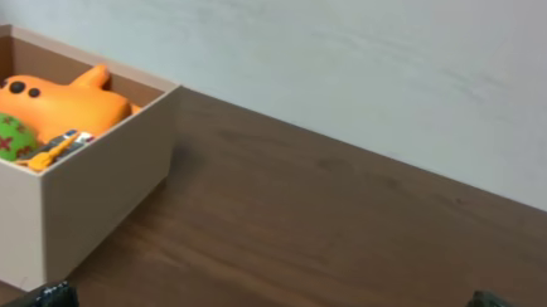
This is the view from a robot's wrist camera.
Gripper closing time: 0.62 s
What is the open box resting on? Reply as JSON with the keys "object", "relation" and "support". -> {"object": "open box", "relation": "on", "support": "brown wooden surface"}
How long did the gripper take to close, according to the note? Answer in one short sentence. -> The gripper took 0.62 s to close.
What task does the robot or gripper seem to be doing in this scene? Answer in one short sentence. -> It is probably putting items into a box or taking them out, though nothing is visibly being held.
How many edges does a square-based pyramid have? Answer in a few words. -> Eight edges
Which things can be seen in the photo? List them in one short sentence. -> There is an open box holding an orange toy with dark spots, a green ball with reddish marks and a small yellow-orange item, on a brown wooden surface by a pale wall, with dark gripper tips at the bottom edge.
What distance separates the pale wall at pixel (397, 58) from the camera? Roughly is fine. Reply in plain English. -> Roughly 0.56 metres from the viewpoint.
